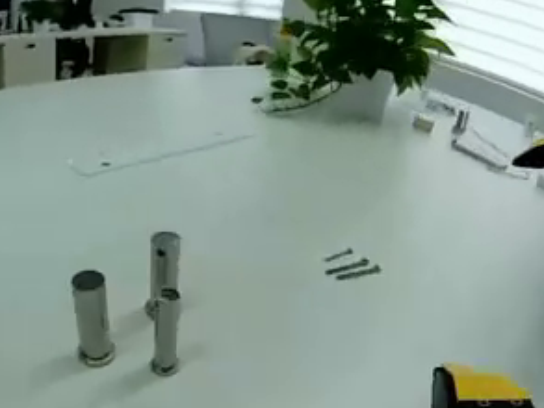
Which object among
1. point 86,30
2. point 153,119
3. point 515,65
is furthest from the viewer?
point 86,30

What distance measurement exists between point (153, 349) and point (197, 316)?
47 mm

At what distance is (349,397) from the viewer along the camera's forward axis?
0.235m

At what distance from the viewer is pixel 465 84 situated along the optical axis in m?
2.133

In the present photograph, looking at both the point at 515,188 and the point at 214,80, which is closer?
the point at 515,188

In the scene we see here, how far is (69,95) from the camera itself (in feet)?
2.555

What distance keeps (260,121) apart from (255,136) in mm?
100

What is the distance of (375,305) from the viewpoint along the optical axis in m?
0.325

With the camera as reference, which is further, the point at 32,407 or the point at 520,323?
the point at 520,323

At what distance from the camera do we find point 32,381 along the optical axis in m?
0.190

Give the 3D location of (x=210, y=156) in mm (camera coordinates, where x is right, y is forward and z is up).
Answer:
(-87, 559, 68)

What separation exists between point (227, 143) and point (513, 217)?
0.491 metres

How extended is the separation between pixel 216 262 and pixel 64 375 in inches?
6.59

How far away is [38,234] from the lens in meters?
0.320

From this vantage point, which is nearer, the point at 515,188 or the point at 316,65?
the point at 515,188

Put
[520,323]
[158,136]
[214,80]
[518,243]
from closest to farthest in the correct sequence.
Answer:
[520,323]
[518,243]
[158,136]
[214,80]

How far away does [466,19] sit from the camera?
6.680 feet

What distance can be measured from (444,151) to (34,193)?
2.638 feet

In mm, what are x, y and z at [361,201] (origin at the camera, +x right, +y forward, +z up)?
(117, 506, 4)

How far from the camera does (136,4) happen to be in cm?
418.8

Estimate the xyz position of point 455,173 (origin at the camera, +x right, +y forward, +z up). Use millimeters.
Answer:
(357, 702, 57)

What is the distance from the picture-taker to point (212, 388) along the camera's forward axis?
0.224 m

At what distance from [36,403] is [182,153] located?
42.3 centimetres
